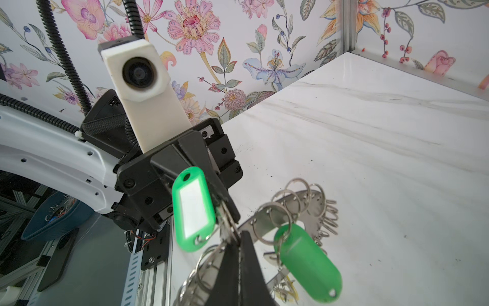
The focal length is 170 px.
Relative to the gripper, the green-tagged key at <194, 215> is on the left.
